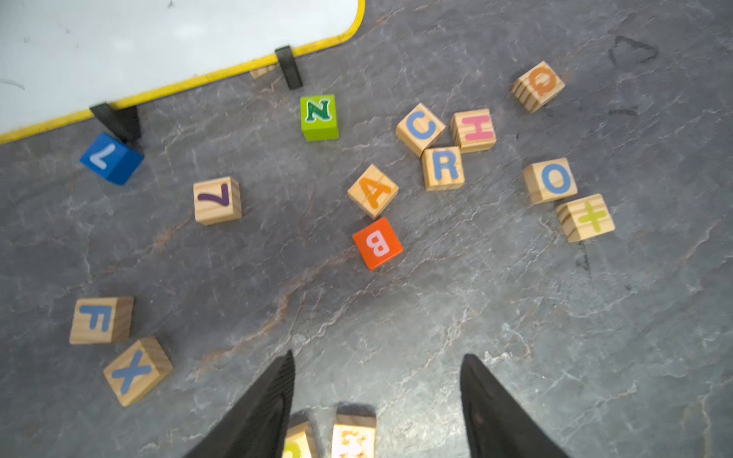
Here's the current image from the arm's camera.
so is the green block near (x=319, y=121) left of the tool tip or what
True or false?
True
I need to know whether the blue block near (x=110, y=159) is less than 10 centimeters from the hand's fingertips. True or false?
False
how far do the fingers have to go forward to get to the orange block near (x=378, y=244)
Roughly 0.107 meters
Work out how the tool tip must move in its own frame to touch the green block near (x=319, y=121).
Left 0.040 meters, up 0.064 meters and forward 0.163 meters
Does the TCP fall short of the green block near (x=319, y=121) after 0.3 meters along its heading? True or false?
False
